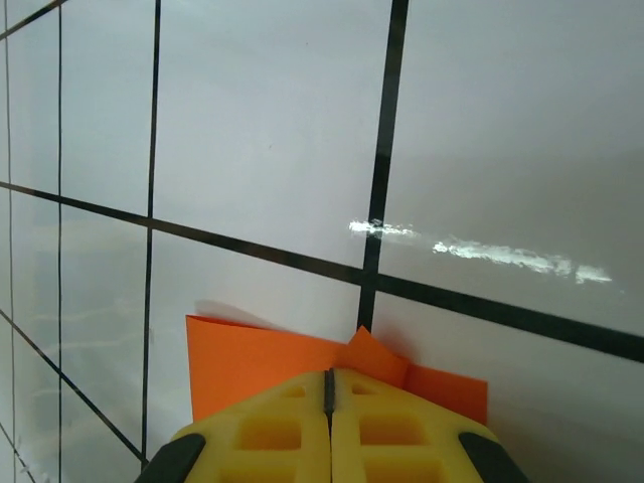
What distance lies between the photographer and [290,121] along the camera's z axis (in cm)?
10.2

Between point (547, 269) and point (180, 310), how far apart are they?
11.6 cm

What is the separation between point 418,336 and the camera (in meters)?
0.08

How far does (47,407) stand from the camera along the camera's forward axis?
0.808 feet

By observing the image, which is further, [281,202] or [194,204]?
[194,204]

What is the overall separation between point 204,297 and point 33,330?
0.655ft

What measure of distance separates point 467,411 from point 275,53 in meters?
0.10

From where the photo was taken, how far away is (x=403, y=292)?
0.275 ft

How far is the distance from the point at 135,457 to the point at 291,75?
0.17 meters

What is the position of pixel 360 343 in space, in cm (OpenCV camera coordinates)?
(0.9, 2.2, 8.9)

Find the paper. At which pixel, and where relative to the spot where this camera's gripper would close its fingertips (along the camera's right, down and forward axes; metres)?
(243, 352), offset (-0.025, -0.003, 0.023)

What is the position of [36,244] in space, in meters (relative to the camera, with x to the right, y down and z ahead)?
(-0.176, -0.001, 0.243)

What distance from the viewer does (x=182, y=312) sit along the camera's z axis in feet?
0.46

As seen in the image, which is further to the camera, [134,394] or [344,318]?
[134,394]

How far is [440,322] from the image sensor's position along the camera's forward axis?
0.259ft

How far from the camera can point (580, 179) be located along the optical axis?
63 mm

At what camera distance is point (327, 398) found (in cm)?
7.5

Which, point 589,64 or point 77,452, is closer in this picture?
point 589,64
